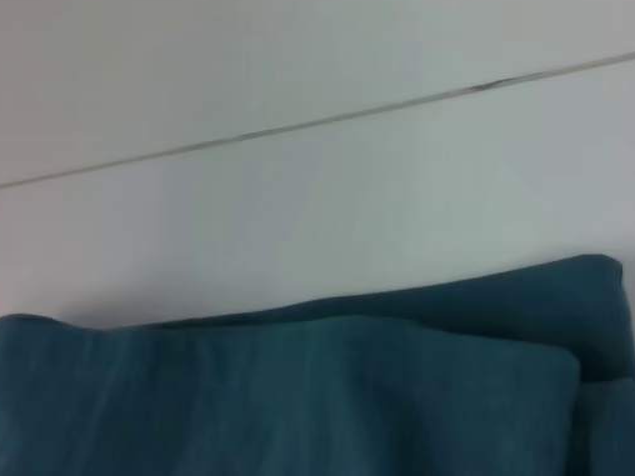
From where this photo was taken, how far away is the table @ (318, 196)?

I'd estimate 31.7 centimetres.

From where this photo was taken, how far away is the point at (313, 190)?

I'd estimate 32.0 centimetres.

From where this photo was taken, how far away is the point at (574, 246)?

I'd estimate 25.8 centimetres.

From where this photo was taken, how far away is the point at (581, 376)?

I'd estimate 23.3 centimetres.

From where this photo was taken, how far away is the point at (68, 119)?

I'd estimate 41.6 centimetres.

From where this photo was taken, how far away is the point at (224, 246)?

I'd estimate 32.7 centimetres.

